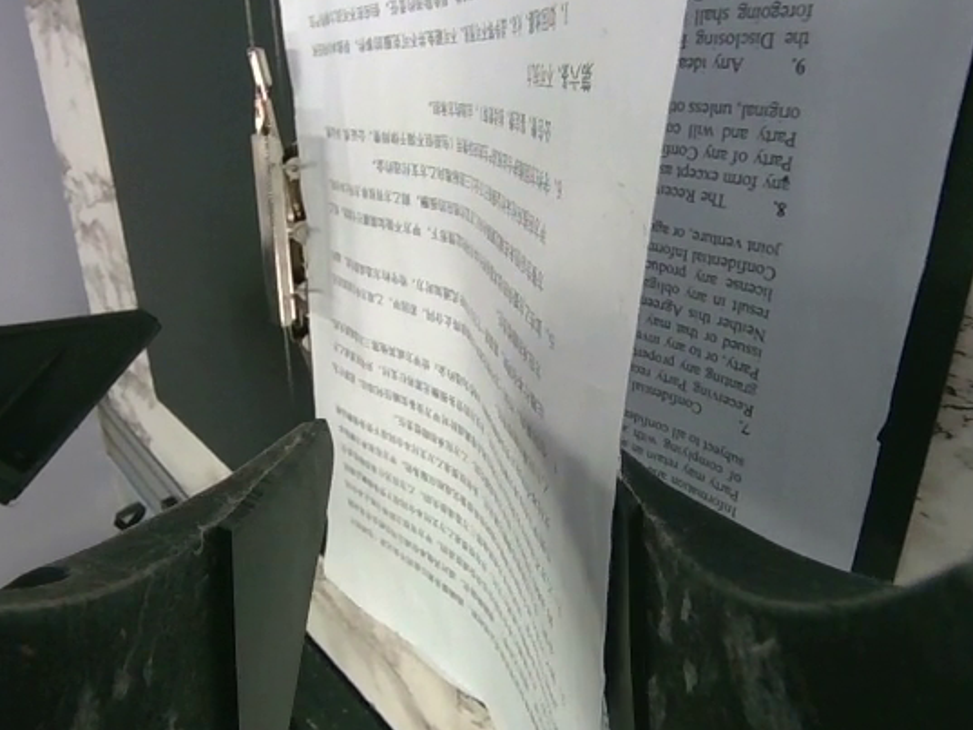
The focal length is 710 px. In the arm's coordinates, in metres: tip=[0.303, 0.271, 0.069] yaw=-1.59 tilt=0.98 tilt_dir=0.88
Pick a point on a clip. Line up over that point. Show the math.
Clip: at (276, 220)
Spot straight below the gripper: (610, 383)
Error right in the picture ≈ -0.141 m
Error up in the picture ≈ 0.030 m
Picture right, in the arm's axes = (cos(yaw), sin(yaw)) = (cos(-1.59), sin(-1.59)) = (-0.019, -1.000)
Picture up, in the arm's axes = (-sin(yaw), cos(yaw)) = (1.000, -0.019)
Move = error right × picture right + error up × picture up = -0.141 × (-0.019, -1.000) + 0.030 × (1.000, -0.019) = (0.033, 0.140) m
Target = tip + move = (0.303, 0.271) + (0.033, 0.140) = (0.336, 0.411) m
Length of the move = √(0.033² + 0.140²) = 0.144 m
Lined up before the move (within 0.02 m)? 0.144 ≥ 0.02, so no
